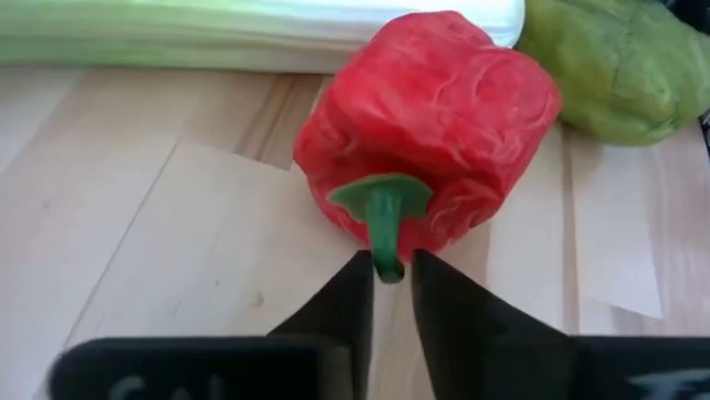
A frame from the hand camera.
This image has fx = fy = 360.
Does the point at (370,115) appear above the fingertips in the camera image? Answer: Yes.
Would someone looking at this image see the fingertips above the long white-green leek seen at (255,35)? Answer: No.
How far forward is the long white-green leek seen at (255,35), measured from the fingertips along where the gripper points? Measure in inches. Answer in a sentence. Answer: Projected onto the approach axis, the distance from the fingertips to the long white-green leek seen at (255,35) comes to 1.9 inches.
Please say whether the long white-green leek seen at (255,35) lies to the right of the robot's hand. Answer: No.
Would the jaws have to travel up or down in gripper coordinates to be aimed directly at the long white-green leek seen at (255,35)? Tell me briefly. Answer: It's up.
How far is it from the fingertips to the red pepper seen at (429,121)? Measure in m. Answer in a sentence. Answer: The red pepper seen at (429,121) sits 0.045 meters from the gripper's fingertips.
